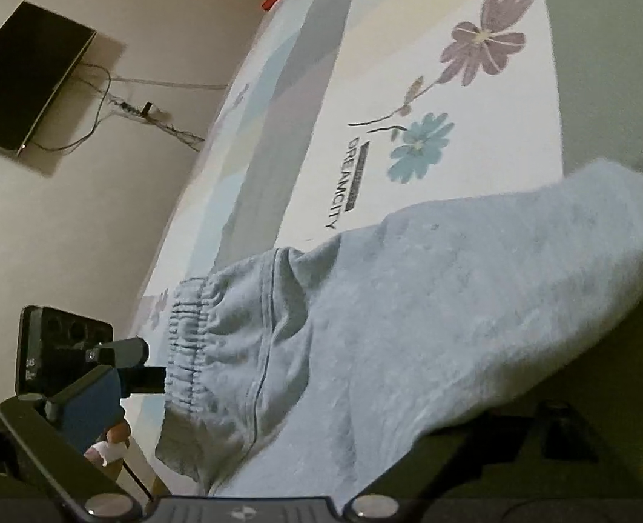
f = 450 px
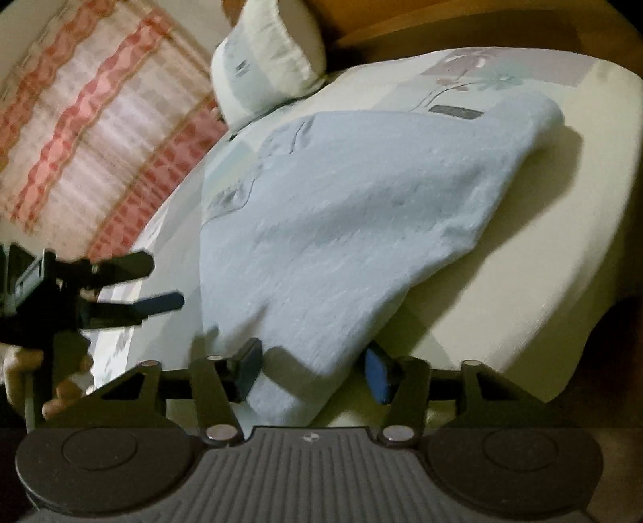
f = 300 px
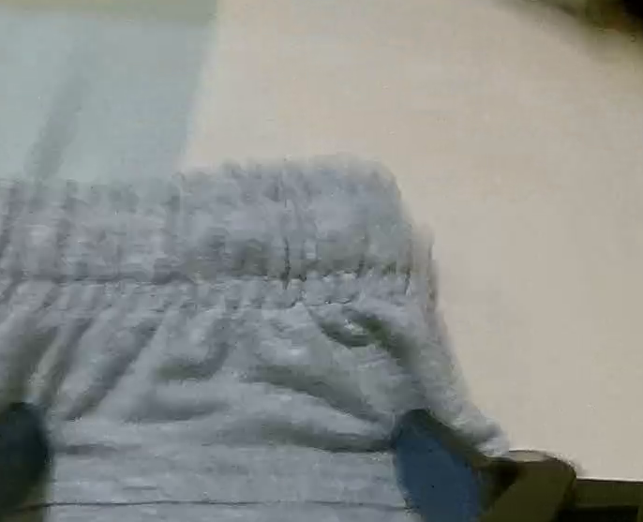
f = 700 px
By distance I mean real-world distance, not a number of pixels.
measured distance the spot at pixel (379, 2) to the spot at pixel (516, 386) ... 0.24 m
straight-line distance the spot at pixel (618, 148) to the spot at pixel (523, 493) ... 0.25 m
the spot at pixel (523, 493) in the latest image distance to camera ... 0.09 m
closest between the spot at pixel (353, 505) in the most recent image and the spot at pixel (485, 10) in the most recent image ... the spot at pixel (353, 505) in the most recent image
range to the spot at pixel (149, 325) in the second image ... 0.34 m
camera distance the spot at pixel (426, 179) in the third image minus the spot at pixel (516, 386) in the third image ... 0.06 m
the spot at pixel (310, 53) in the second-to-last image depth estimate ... 0.50 m
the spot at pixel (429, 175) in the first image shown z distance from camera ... 0.31 m
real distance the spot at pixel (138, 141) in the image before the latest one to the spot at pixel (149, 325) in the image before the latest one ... 2.34 m
